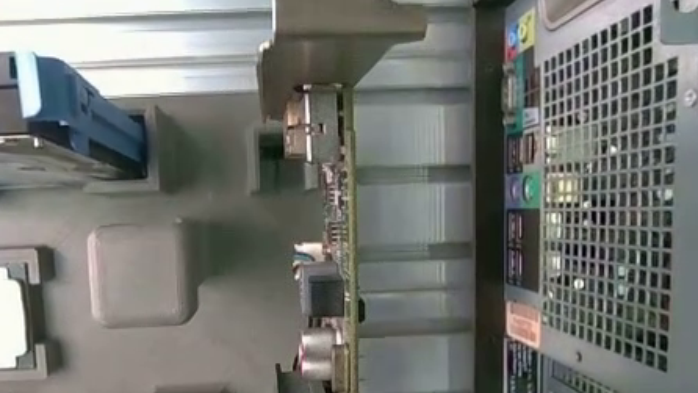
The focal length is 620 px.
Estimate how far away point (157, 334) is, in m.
0.32
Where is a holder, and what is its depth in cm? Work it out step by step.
Location: (144, 277)
Opposite edges: (90, 279), (196, 270)
Size in pixels = √((196 - 90)² + (279 - 270)²) = 106 px
True size ≈ 3.0 cm
Depth = focal length × true size / size in pixels = 620 × 3.0 / 106 = 17.5 cm
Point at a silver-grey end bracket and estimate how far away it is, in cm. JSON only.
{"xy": [331, 27], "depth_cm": 10.8}
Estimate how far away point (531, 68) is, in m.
0.27
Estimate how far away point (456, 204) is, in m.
0.32
